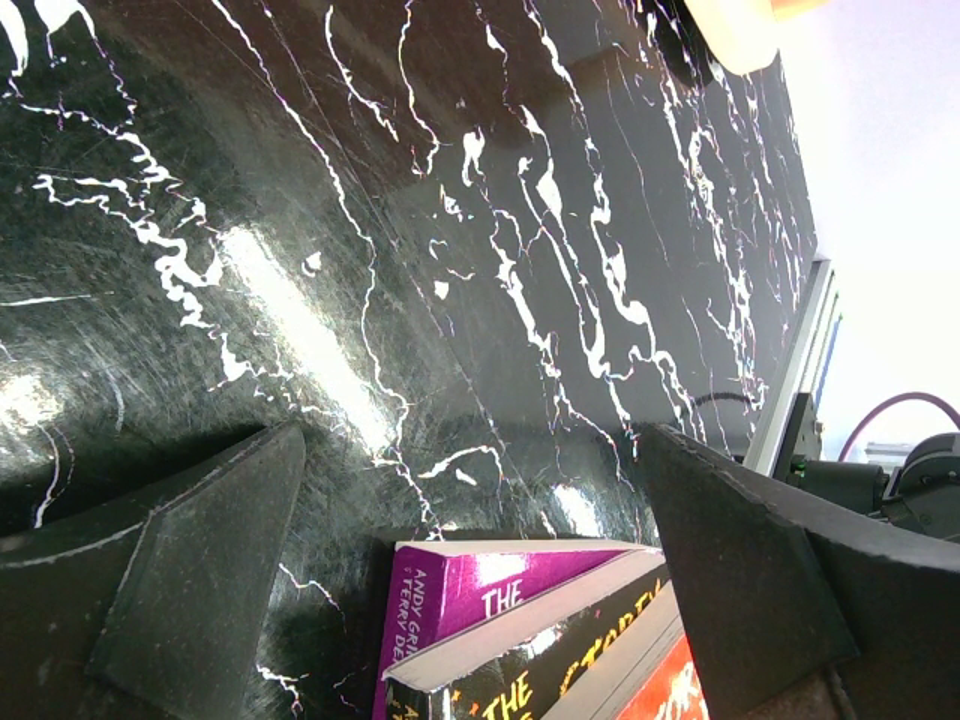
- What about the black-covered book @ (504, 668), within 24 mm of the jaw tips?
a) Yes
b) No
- b
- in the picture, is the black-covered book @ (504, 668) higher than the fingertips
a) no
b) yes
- a
